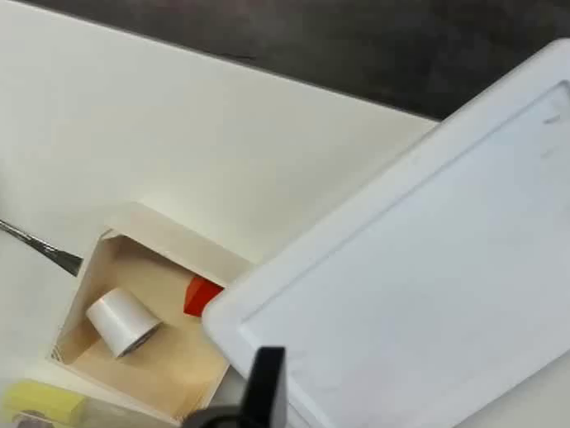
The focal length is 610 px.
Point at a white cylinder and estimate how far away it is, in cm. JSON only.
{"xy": [121, 321], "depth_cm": 47.7}
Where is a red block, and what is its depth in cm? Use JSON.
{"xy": [202, 294], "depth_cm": 48.0}
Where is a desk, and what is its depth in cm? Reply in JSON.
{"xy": [263, 164], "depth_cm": 47.6}
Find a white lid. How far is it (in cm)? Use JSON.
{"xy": [462, 273], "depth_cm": 44.8}
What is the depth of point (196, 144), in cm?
47.6
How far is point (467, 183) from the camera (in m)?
0.427
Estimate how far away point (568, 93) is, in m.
0.413
